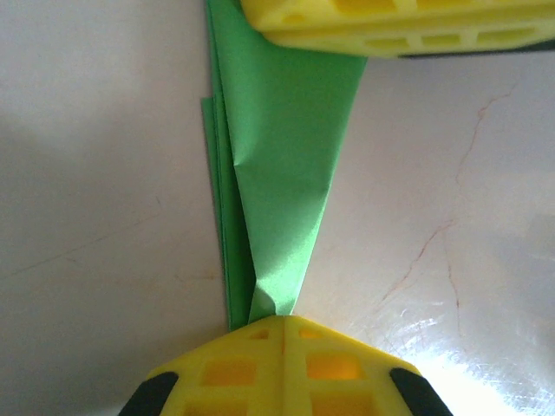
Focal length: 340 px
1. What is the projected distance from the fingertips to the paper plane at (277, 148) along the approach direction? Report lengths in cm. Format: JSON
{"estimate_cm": 1.4}
